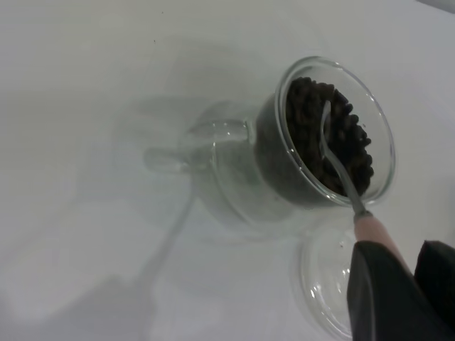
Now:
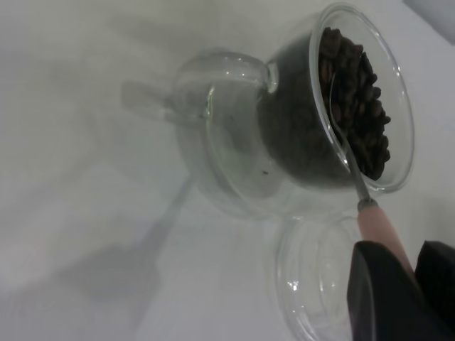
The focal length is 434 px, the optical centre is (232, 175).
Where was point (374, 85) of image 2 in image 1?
[350, 114]
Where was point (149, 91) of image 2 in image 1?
[166, 154]
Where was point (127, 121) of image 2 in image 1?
[151, 182]
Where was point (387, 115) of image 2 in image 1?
[367, 137]
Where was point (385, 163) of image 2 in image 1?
[370, 178]
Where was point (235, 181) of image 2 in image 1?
[250, 211]
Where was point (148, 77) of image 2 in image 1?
[163, 143]
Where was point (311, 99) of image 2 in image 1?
[286, 144]
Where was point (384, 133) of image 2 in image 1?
[367, 153]
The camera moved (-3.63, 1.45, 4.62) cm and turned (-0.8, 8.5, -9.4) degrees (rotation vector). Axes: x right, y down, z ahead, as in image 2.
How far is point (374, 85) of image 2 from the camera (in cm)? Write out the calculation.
In image 1: (350, 114)
Lens distortion: small
Corrected for the turn = (350, 114) rotated by (0.8, -8.5, 9.4) degrees = (292, 124)
Disparity in x = 292 - 374 = -82 px
Pixels from centre = 292 - 232 = 60 px
Depth = (focal length × move right - pixels from centre × move ahead) / disparity = (434 × (-3.63) - 60 × 4.62) / (-82) = (-1575.42 - 277.2) / (-82) = -1852.62 / (-82) = 22.6 cm
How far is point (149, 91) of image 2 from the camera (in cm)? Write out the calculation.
In image 1: (166, 154)
Lens distortion: small
Corrected for the turn = (166, 154) rotated by (0.8, -8.5, 9.4) degrees = (103, 131)
Disparity in x = 103 - 149 = -46 px
Pixels from centre = 103 - 232 = -129 px
Depth = (focal length × move right - pixels from centre × move ahead) / disparity = (434 × (-3.63) - (-129) × 4.62) / (-46) = (-1575.42 - (-595.98)) / (-46) = -979.44 / (-46) = 21.3 cm
